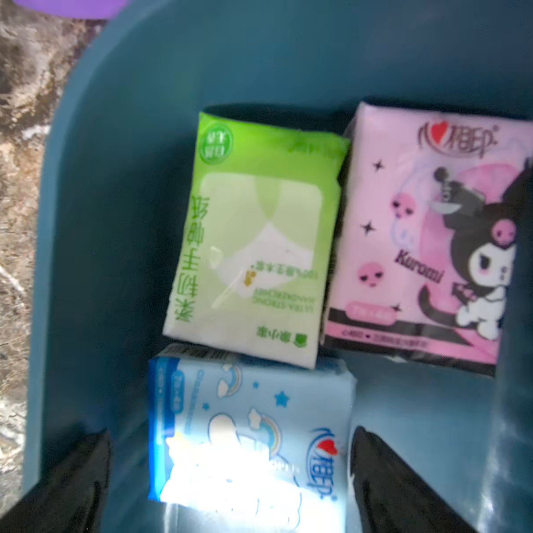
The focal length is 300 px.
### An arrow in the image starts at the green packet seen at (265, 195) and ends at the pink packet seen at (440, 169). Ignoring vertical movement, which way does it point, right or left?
right

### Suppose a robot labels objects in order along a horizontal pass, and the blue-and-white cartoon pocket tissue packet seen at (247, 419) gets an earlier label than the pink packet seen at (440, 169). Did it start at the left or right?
left

